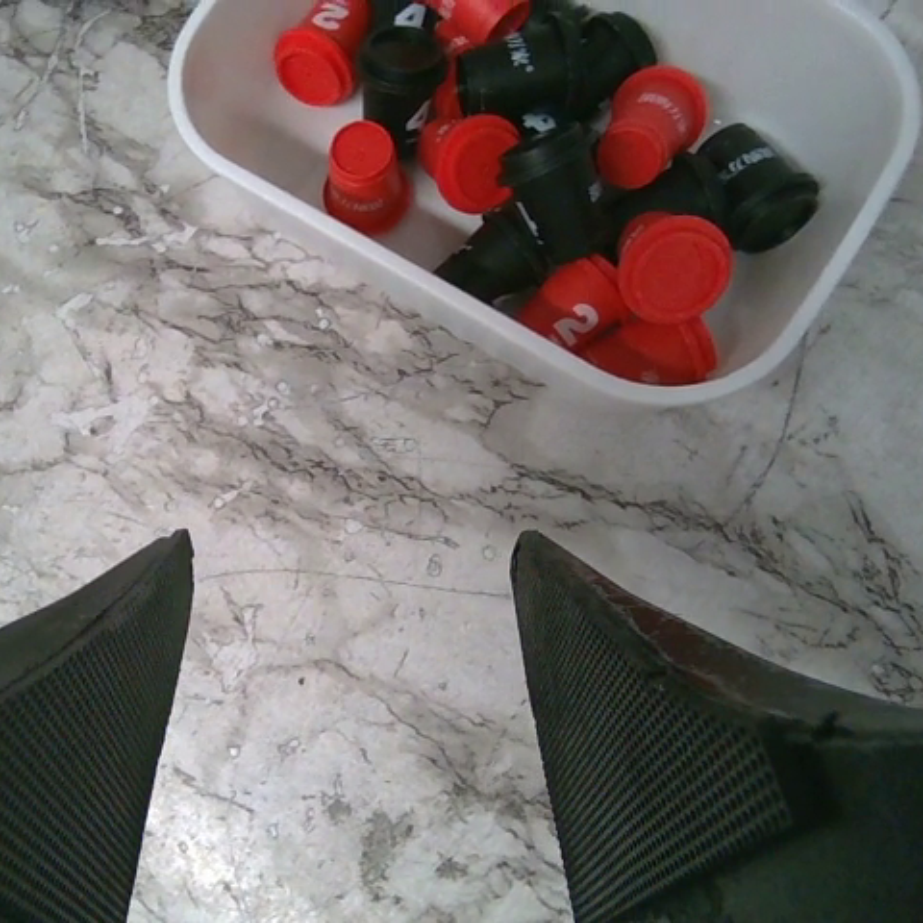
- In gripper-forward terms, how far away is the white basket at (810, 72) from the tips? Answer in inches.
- 8.0 in
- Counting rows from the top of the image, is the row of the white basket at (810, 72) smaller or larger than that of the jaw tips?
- Smaller
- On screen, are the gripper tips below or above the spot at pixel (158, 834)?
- Above
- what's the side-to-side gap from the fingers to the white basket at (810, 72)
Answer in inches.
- Right by 6.6 in
